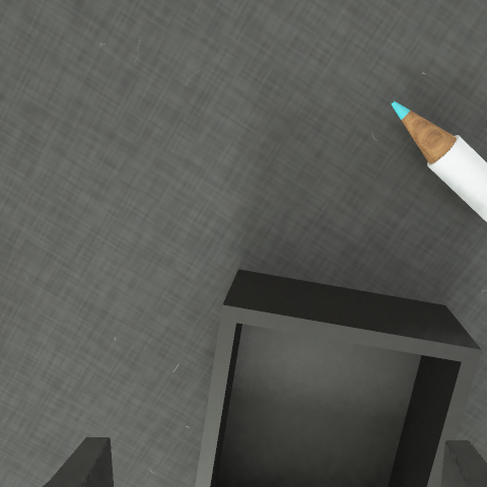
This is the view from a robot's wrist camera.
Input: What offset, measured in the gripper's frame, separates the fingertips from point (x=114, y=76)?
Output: 7.3 cm left, 10.4 cm up, 12.4 cm forward.
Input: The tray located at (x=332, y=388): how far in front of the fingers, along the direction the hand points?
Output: 11.8 cm.
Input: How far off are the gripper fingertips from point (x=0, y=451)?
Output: 21.5 cm.
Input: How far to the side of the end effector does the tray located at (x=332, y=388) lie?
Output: 2.6 cm right.
